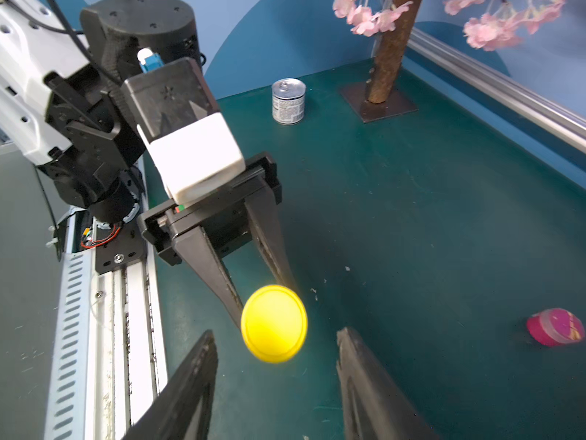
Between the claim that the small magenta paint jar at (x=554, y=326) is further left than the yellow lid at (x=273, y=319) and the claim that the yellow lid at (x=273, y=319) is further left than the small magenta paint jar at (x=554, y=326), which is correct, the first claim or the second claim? The second claim.
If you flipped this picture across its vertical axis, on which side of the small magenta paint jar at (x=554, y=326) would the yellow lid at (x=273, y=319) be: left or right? Right.
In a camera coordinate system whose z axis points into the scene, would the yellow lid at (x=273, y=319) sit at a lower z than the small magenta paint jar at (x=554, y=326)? Yes.
